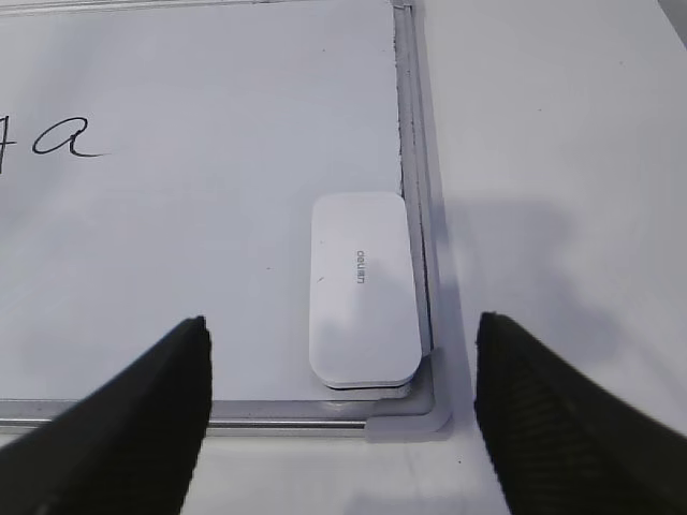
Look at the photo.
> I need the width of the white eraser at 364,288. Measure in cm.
Looks like 6.2 centimetres.
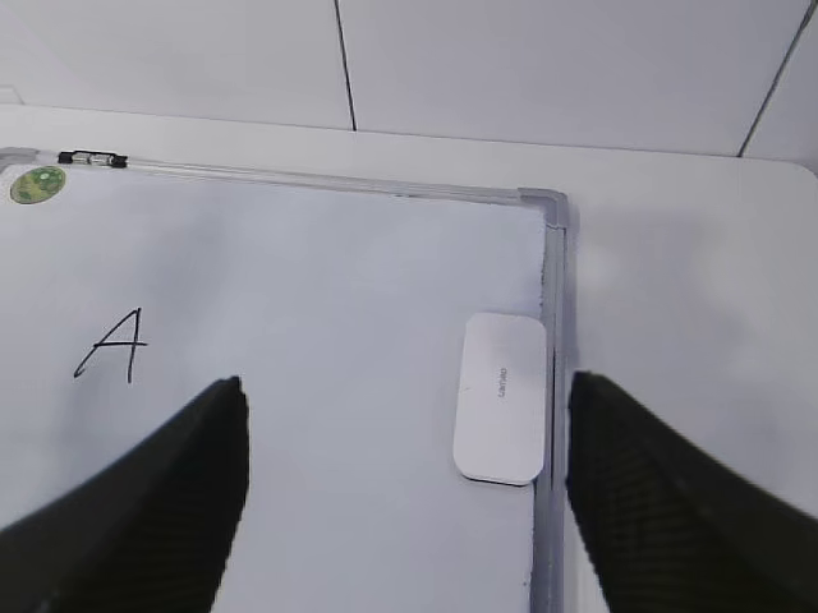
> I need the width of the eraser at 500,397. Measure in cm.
Looks like 6.3 centimetres.
